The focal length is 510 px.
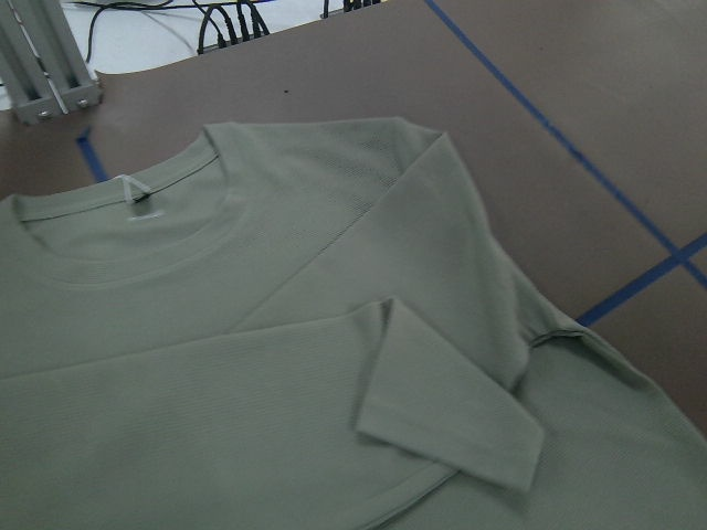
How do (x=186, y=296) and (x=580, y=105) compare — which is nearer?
(x=186, y=296)

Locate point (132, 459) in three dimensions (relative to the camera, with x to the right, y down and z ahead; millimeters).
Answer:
(-139, 120, 320)

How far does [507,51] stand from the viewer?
0.559 m

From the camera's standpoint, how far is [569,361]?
0.388 meters

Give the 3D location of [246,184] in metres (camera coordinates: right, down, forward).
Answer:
(-0.090, -0.070, 0.431)

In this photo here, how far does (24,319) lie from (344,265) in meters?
0.229

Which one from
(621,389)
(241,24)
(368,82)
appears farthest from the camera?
(241,24)

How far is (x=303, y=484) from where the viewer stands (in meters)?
0.324

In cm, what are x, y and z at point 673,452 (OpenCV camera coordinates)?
(22.7, 13.1, 36.3)

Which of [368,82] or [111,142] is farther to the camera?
[368,82]

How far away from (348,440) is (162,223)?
0.717 ft

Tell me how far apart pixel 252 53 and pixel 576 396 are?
42.6cm

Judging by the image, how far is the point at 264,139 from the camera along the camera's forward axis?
456 mm

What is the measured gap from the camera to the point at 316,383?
14.06 inches

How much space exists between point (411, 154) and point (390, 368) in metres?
0.204

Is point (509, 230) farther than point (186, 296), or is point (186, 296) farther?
point (509, 230)

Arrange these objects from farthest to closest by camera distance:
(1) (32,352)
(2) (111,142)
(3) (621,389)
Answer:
1. (2) (111,142)
2. (3) (621,389)
3. (1) (32,352)

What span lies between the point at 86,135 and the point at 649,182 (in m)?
0.512

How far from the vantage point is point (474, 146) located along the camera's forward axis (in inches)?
19.09

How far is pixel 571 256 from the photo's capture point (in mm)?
436

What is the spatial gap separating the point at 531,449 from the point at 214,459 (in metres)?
0.212

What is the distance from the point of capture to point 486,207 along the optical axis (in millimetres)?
452

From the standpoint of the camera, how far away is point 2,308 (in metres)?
0.357
